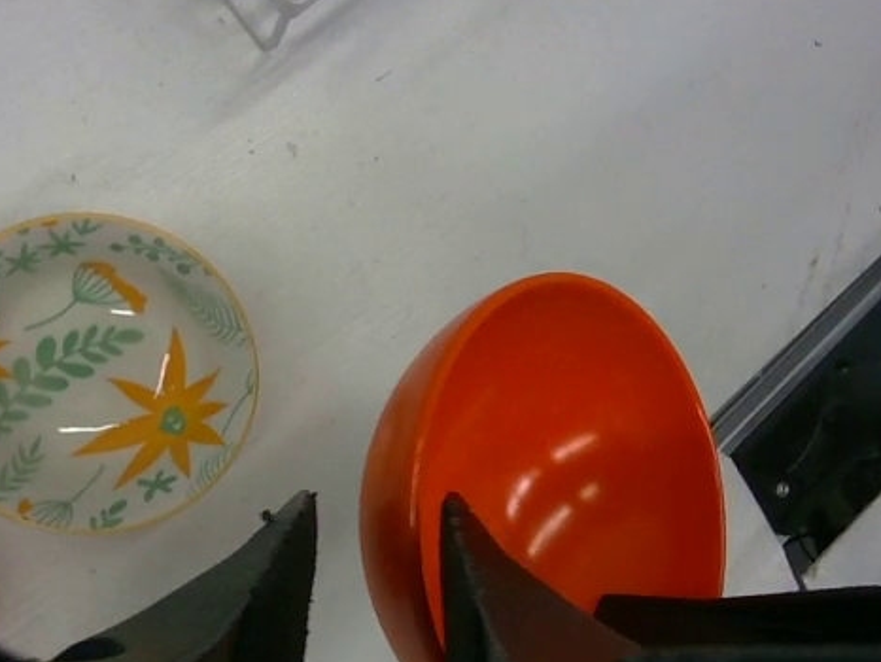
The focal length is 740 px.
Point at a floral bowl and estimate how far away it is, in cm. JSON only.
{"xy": [82, 371], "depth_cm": 31.2}
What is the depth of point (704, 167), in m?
0.450
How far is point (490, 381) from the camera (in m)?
0.193
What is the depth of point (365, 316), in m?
0.378
